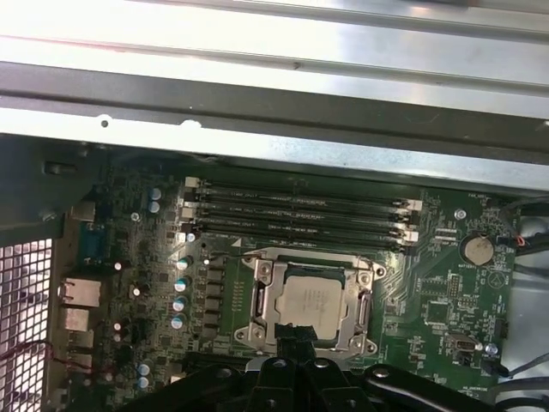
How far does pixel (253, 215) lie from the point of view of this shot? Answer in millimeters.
241 millimeters
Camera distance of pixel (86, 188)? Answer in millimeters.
189 millimeters
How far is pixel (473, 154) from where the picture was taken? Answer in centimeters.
9.1 centimeters
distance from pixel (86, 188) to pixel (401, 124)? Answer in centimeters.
17.2 centimeters
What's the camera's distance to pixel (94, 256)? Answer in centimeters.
23.9 centimeters
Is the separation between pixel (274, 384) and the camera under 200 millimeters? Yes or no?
Yes
